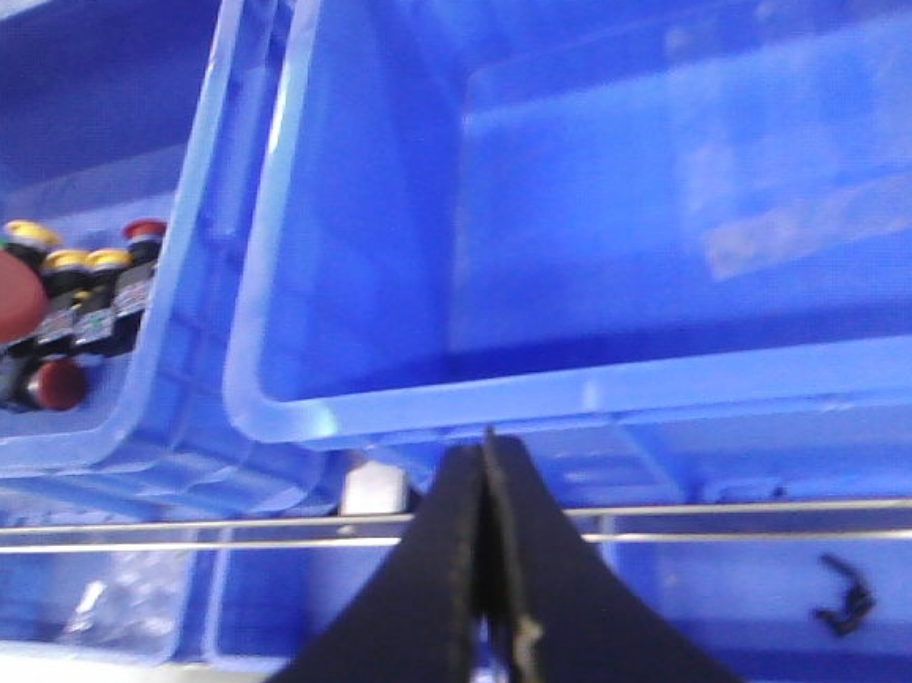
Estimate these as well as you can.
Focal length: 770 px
[INFO] gripper advance to level with the blue crate at (620, 194) (millimeters): 355
[INFO] the blue crate at (620, 194) lateral side: right
